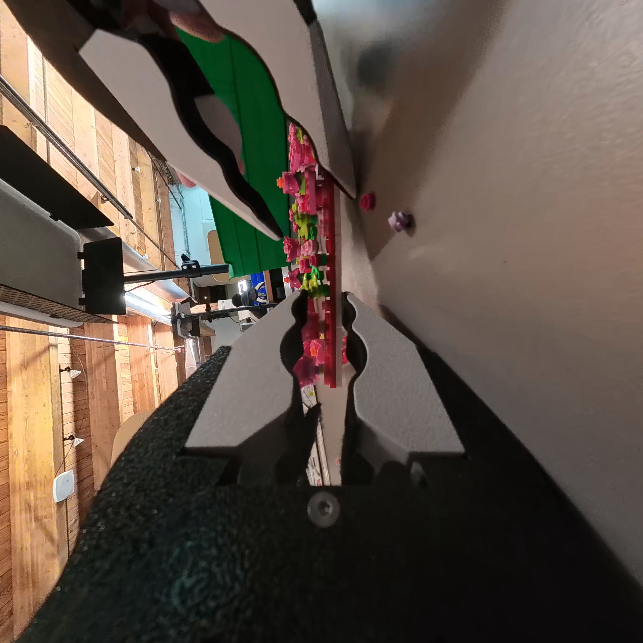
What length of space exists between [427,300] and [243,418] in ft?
0.232

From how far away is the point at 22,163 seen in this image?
403mm

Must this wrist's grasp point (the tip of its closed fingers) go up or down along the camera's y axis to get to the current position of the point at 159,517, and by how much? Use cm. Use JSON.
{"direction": "down", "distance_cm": 5.2}

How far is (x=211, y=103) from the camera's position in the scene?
0.140m

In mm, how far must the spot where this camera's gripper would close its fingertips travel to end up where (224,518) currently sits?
117

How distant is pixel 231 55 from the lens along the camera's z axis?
0.262 m

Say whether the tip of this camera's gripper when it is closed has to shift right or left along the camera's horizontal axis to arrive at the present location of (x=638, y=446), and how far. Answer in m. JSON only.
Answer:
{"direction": "right", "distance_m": 0.052}

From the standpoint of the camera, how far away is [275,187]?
358 mm

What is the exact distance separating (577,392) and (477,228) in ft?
0.141

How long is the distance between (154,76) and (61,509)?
4206mm

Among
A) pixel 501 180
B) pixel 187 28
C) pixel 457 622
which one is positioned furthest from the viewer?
pixel 187 28

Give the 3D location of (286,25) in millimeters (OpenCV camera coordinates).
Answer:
(-12, -99, 91)

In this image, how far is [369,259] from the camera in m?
0.139

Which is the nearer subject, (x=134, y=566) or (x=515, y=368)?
(x=134, y=566)

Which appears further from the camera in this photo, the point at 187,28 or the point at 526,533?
the point at 187,28

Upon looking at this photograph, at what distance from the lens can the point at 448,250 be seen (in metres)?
0.082

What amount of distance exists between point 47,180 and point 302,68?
1.887 ft

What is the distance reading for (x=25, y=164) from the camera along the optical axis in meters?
0.406

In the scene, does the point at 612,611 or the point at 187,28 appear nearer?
the point at 612,611

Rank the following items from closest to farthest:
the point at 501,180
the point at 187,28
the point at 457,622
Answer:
the point at 457,622 → the point at 501,180 → the point at 187,28

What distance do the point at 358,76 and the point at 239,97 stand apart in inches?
8.99

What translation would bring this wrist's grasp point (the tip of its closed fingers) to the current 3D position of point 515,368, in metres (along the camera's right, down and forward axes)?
(0.046, 0.026, -0.088)

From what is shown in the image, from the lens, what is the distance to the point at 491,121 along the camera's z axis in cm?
6.2

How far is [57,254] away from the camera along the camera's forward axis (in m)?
0.512

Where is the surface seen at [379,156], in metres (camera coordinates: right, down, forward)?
(0.024, -0.070, 0.114)

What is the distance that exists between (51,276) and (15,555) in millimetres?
3907

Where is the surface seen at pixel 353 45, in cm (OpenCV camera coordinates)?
(1.5, -12.6, 12.3)
